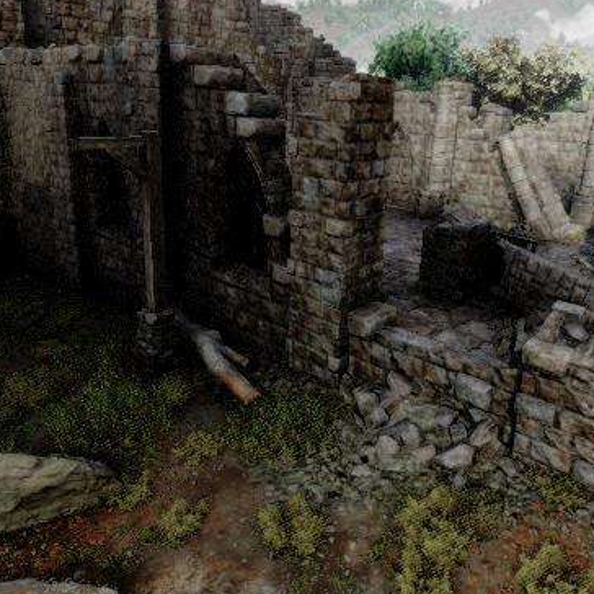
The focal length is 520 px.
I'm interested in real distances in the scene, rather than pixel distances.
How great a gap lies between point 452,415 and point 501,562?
2451 mm

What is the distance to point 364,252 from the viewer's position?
9.69 m

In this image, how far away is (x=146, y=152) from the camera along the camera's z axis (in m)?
9.81

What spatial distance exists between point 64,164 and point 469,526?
14.3 meters

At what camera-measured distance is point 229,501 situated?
24.7ft

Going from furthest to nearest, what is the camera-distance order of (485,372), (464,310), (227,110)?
(464,310) > (227,110) > (485,372)

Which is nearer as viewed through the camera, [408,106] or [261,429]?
[261,429]

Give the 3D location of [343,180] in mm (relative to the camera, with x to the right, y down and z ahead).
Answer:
(835, -2036, 8790)

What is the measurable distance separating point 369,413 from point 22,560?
4915mm

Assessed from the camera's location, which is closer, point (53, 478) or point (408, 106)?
point (53, 478)

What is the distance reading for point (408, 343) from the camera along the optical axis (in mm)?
9123

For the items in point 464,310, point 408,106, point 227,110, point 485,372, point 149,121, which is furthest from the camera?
point 408,106

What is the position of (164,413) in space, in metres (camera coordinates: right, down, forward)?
(-2.13, 1.87, 9.25)

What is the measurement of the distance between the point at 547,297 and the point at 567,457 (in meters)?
5.92

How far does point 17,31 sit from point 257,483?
17910mm

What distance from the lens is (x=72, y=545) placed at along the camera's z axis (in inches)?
278

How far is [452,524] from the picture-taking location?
21.1ft

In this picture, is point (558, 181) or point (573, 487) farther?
point (558, 181)

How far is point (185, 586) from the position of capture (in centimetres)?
635

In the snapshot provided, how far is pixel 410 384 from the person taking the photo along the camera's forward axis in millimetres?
9153

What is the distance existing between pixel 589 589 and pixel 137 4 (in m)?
22.9

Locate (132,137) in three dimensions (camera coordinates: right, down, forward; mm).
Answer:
(-2905, -2919, 9567)

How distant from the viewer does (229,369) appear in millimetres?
9958
